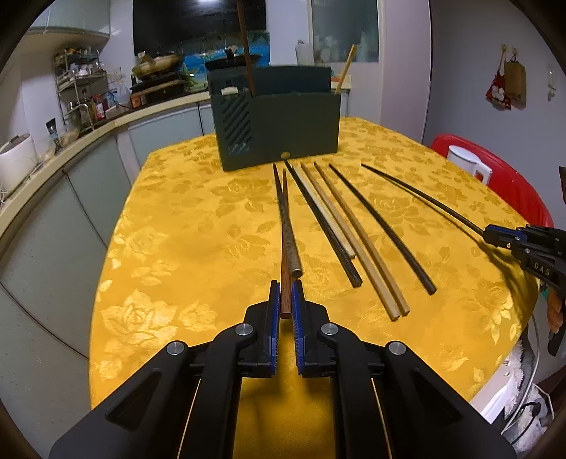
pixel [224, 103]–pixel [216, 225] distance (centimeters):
17.4
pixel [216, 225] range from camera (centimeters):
22.8
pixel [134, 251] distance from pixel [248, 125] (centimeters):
23.0
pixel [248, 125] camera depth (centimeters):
28.8
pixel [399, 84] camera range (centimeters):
67.2
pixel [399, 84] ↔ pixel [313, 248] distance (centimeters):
94.0
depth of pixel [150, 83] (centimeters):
73.3
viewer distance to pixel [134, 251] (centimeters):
20.3
